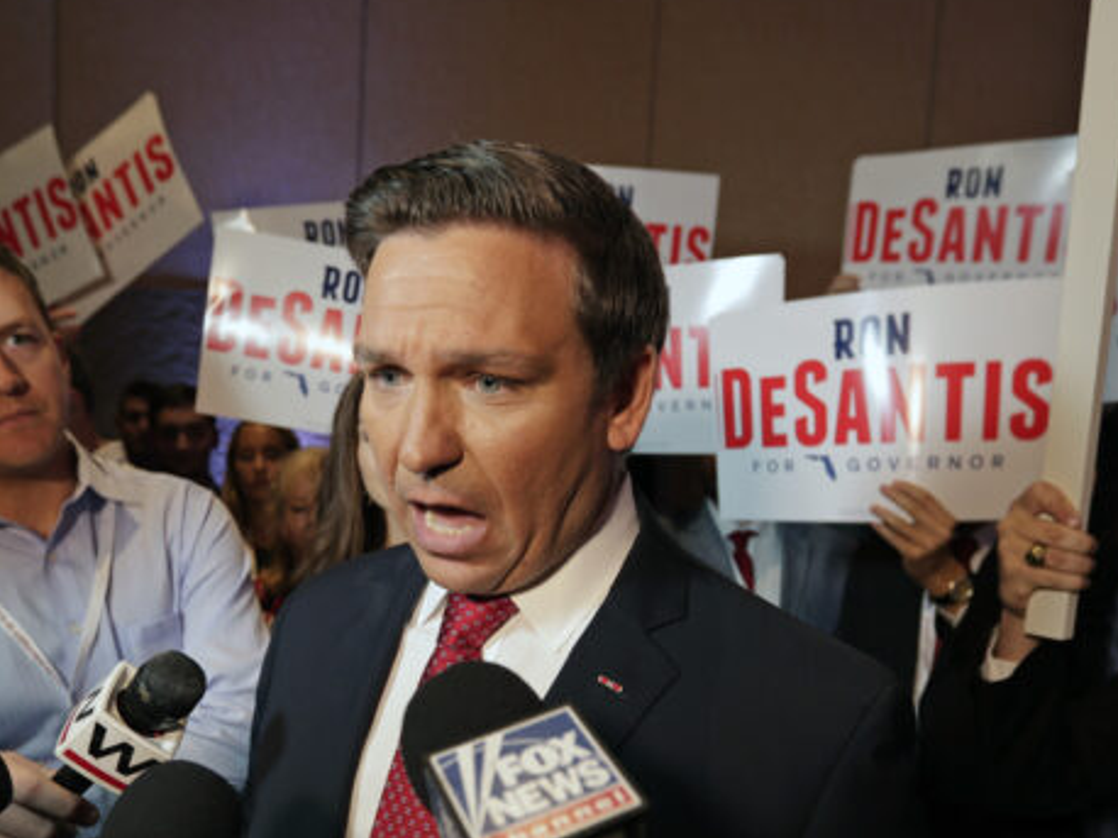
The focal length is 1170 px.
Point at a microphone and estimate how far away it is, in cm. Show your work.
Pixel: (128, 721)
Edge pixels: (59, 785), (196, 660)
Size in pixels = √((196 − 59)² + (785 − 660)²) = 185 px
Physical size ≈ 12.9 cm
Depth = focal length × physical size / size in pixels = 1170 × 12.9 / 185 = 81.6 cm
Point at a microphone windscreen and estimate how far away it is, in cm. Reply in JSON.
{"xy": [172, 831], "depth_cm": 72.6}
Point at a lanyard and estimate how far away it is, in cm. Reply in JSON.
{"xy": [20, 631], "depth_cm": 121.2}
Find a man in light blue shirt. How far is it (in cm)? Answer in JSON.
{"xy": [1, 604], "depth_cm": 122.1}
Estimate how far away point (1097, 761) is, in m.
1.28
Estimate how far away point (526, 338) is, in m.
0.79
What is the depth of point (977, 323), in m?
1.39
